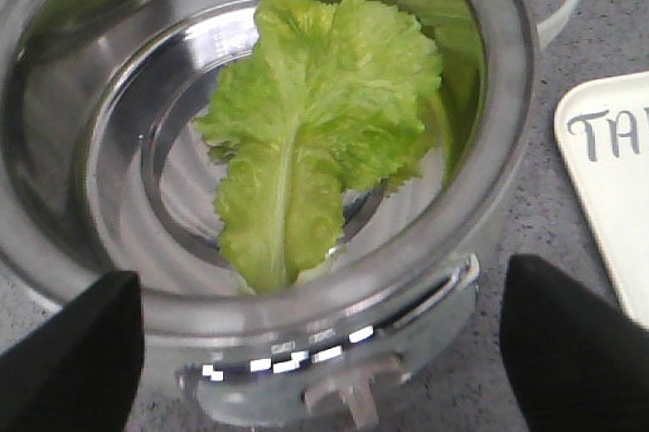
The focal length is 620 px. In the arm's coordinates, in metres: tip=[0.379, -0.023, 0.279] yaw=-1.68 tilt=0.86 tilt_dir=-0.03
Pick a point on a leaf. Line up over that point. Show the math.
Leaf: pixel (314, 116)
Going straight down, the gripper lands at: (338, 376)
Error right in the picture ≈ -0.010 m
Error up in the picture ≈ 0.122 m
Picture right, in the arm's axes = (cos(yaw), sin(yaw)) = (cos(-1.68), sin(-1.68)) = (-0.109, -0.994)
Picture up, in the arm's axes = (-sin(yaw), cos(yaw)) = (0.994, -0.109)
Move = error right * picture right + error up * picture up = -0.010 * (-0.109, -0.994) + 0.122 * (0.994, -0.109) = (0.122, -0.003) m
Target = tip + move = (0.379, -0.023) + (0.122, -0.003) = (0.501, -0.026) m
Length of the move = sqrt(0.122^2 + (-0.003)^2) = 0.122 m
Lined up to begin with (within 0.02 m)? 0.122 >= 0.02, so no
